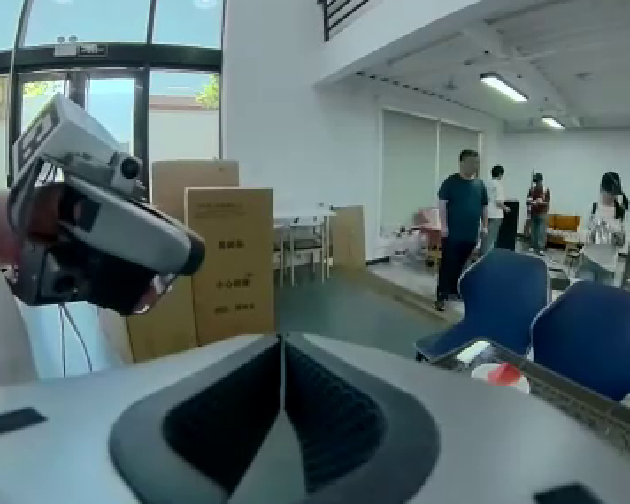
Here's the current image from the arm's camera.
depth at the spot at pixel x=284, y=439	50.7 inches.
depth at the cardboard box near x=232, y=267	67.3 inches.
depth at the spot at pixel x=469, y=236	107.2 inches.
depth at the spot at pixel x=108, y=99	88.9 inches.
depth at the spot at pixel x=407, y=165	171.3 inches.
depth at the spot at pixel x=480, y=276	47.6 inches.
